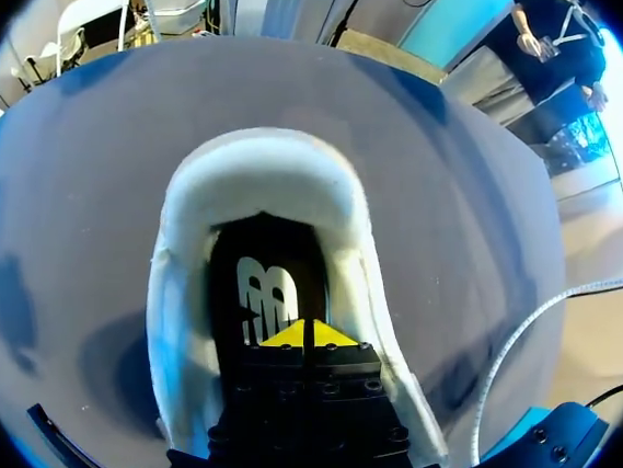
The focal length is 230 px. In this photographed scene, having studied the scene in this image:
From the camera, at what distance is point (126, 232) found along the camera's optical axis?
129 millimetres

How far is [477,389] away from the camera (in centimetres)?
18.3

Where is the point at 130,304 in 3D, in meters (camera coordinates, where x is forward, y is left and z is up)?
(0.121, 0.127, -0.050)

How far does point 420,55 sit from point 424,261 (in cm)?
255.8

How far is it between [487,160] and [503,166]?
0.061 meters

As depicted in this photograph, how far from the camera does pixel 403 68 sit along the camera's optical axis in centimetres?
150.3

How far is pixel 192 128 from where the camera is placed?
0.514 feet

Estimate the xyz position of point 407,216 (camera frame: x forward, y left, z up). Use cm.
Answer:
(19.3, -8.5, 1.5)

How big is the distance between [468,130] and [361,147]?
21.4cm

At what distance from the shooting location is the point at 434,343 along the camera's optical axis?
177 mm

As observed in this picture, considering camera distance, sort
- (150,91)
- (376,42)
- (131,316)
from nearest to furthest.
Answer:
(131,316) < (150,91) < (376,42)

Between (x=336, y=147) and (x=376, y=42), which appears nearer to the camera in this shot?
(x=336, y=147)

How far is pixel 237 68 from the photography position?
0.179 meters

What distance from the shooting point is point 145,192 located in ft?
0.454

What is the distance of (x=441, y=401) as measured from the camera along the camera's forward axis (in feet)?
0.548

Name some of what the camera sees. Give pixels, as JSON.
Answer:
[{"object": "shoe", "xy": [257, 172]}]

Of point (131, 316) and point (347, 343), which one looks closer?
point (347, 343)
